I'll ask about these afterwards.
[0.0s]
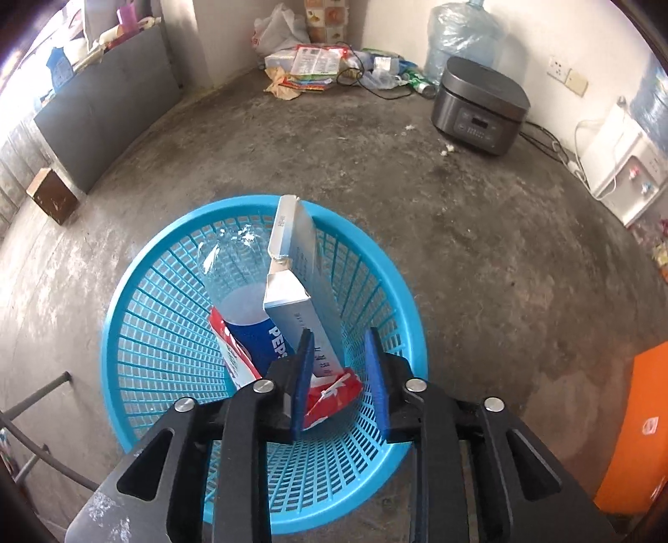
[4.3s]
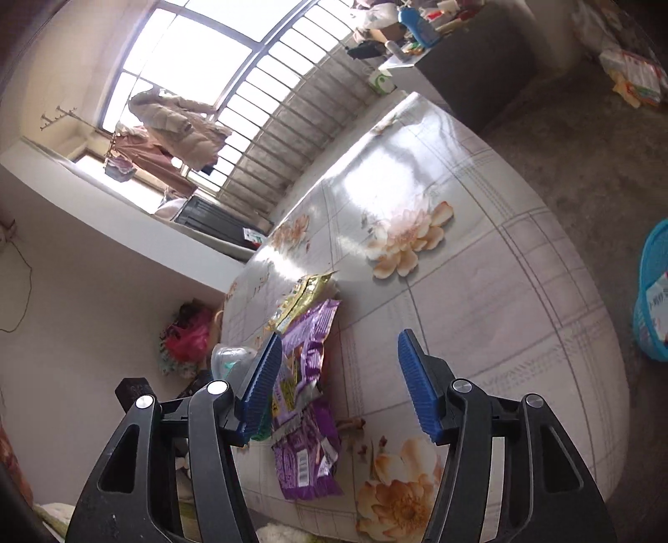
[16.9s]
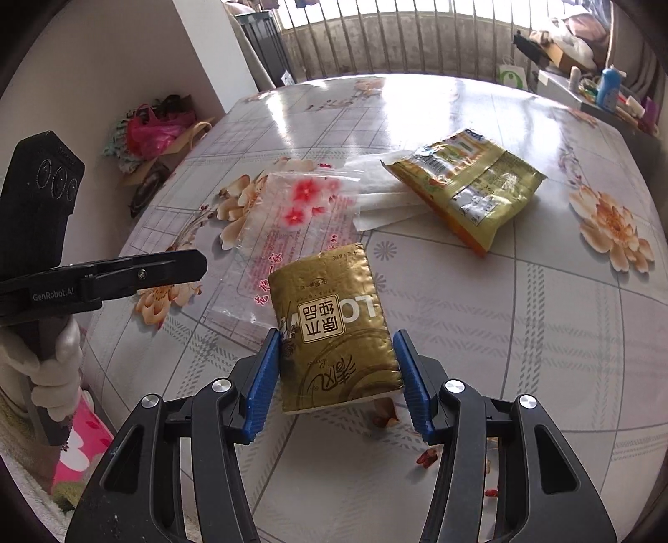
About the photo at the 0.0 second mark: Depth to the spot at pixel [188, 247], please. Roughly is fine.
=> 203 millimeters from the camera.
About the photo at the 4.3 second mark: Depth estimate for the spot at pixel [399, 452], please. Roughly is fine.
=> Roughly 165 millimeters.
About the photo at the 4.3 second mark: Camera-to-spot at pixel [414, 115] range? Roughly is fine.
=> The camera is 335 millimeters from the spot at pixel [414, 115].
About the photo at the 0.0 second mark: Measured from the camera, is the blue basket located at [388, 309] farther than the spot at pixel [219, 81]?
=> nope
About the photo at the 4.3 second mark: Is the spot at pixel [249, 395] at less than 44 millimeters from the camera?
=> nope
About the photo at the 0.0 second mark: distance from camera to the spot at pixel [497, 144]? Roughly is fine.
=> 486 millimeters, roughly.
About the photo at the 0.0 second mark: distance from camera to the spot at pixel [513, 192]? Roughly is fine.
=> 495 millimeters or so.
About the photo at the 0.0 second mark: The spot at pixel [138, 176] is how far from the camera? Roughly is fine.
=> 516 millimeters from the camera.
